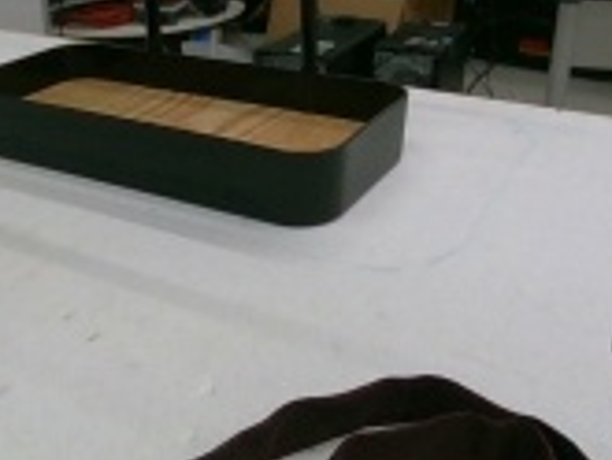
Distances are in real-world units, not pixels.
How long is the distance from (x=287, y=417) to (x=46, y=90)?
0.286 metres

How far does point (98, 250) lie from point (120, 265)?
0.016 metres

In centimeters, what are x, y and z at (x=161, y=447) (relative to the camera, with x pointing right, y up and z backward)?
(-3.5, -5.2, -19.4)

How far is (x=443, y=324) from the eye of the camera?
0.247m

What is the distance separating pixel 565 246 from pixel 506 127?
12.3 cm

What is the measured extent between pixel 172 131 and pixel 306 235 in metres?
0.065

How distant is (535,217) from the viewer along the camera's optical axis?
31.5 cm

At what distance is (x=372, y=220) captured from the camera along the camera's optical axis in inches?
12.16

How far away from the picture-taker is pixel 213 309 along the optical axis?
250mm

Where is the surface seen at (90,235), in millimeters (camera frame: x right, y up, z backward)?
(-80, -2, -292)

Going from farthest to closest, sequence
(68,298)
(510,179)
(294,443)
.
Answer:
(510,179)
(68,298)
(294,443)

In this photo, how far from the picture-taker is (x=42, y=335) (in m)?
0.233

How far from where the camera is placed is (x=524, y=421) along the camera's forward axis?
187mm

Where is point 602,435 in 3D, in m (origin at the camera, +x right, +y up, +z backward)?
(0.070, -0.049, -0.206)

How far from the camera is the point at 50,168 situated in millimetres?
345

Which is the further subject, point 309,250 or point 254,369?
point 309,250

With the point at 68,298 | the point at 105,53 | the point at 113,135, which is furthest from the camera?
the point at 105,53

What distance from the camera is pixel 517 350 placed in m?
0.237

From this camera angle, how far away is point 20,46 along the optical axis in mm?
552

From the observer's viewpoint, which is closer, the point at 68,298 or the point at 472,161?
the point at 68,298

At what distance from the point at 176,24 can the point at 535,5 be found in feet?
4.046

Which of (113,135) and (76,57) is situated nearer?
(113,135)

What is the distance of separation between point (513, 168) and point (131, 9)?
270.3 cm
